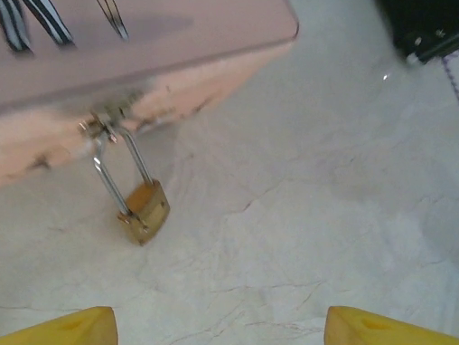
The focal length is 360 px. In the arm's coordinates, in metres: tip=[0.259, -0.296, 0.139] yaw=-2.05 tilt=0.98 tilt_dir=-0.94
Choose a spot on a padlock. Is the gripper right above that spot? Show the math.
Padlock: at (144, 211)
Where the gripper would land: (96, 330)
Error right in the image ≈ 0.010 m
Error up in the image ≈ 0.058 m
Image right, in the arm's axes = (cos(yaw), sin(yaw)) = (cos(-2.05), sin(-2.05)) = (-0.461, -0.887)
Image up, in the arm's axes = (-sin(yaw), cos(yaw)) = (0.887, -0.461)
Move = error right × image right + error up × image up = 0.010 × (-0.461, -0.887) + 0.058 × (0.887, -0.461) = (0.047, -0.036) m
Goal = tip + move = (0.259, -0.296) + (0.047, -0.036) = (0.306, -0.332) m
Distance to move = √(0.047² + (-0.036)²) = 0.059 m
Lined up (within 0.02 m)? 0.059 ≥ 0.02, so no
